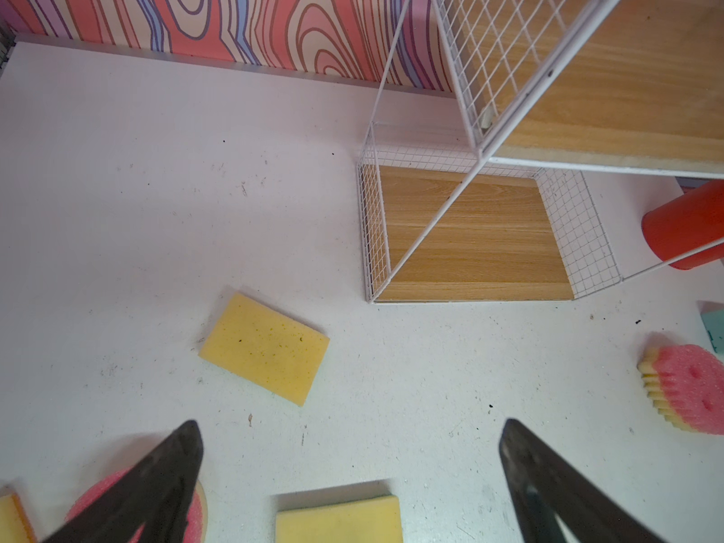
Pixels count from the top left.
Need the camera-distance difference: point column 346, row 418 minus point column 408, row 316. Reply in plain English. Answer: That's about -0.057m.
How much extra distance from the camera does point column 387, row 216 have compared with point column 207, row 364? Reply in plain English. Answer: Around 0.100m, I think.
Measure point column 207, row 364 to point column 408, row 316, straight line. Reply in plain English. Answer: Somewhere around 0.232m.
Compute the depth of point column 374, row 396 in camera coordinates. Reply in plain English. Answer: About 0.336m from the camera.
